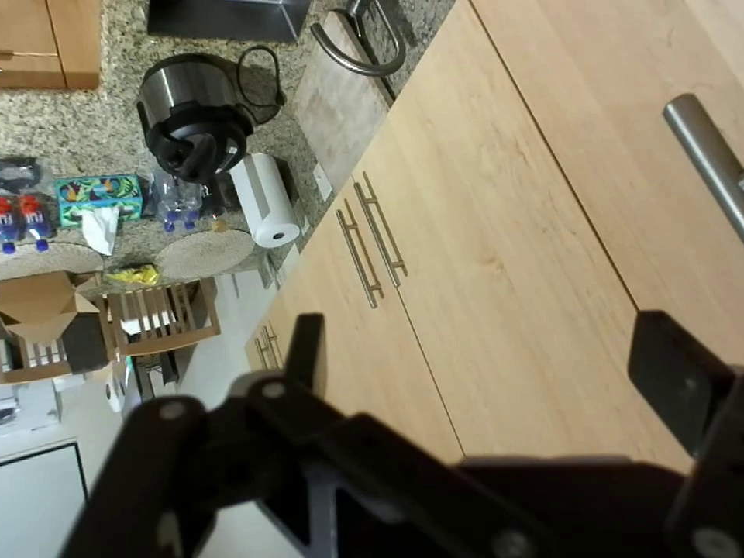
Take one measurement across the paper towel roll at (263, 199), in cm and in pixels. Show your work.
True size ~ 14.1 cm
Edge pixels: (243, 207), (285, 192)
Apparent size = sqrt((285 - 243)**2 + (207 - 192)**2) = 45 px
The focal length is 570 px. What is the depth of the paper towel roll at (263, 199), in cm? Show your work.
Depth = focal length * true size / apparent size = 570 * 14.1 / 45 = 178.6 cm
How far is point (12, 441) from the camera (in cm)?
439.4
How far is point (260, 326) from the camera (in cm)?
156.7
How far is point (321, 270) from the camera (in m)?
1.155
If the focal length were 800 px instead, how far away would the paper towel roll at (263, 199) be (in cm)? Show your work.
Depth = focal length * true size / apparent size = 800 * 14.1 / 45 = 250.7 cm
